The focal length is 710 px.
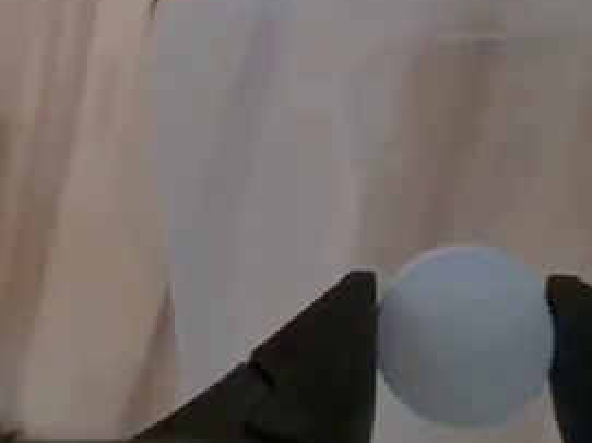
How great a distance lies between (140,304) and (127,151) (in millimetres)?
55

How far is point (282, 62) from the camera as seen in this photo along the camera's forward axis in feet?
0.735

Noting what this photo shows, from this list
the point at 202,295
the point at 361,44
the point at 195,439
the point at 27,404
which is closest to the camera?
the point at 195,439

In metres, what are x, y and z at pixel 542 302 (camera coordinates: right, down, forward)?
(0.035, 0.012, 0.097)

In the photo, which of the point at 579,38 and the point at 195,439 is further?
the point at 579,38

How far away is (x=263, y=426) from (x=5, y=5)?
247mm

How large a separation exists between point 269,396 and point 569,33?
15.4 cm

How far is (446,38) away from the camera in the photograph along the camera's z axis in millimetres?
199

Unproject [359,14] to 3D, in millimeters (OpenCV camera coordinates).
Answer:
(19, -62, 210)

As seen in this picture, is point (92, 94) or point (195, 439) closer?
point (195, 439)

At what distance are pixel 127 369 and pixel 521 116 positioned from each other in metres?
0.172

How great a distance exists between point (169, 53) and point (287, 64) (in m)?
0.044

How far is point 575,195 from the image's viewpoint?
0.191 m

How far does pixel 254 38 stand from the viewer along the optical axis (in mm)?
227

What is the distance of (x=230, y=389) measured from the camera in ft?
0.235

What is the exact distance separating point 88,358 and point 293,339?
219 millimetres

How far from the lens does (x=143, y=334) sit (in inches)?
10.65

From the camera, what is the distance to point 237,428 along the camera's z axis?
0.209ft

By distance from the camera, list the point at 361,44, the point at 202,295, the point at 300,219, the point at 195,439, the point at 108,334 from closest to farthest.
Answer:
the point at 195,439 < the point at 361,44 < the point at 300,219 < the point at 202,295 < the point at 108,334

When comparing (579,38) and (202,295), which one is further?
(202,295)

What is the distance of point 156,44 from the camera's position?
0.244 metres

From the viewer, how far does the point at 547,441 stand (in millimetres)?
209

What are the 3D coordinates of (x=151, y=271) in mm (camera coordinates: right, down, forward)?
(-50, 18, 263)
